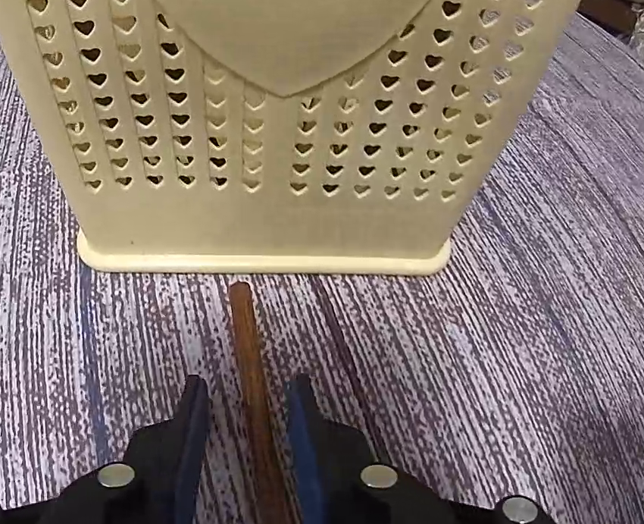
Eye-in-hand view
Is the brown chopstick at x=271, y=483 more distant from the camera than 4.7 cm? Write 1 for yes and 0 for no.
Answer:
1
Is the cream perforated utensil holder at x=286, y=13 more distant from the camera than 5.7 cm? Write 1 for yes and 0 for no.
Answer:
1
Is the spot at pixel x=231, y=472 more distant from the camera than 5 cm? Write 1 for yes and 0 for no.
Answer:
1
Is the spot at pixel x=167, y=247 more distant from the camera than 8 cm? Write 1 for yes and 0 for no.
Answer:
1
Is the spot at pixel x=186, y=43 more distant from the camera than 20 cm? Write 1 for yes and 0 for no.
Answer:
0
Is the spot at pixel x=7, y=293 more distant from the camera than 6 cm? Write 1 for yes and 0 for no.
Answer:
1
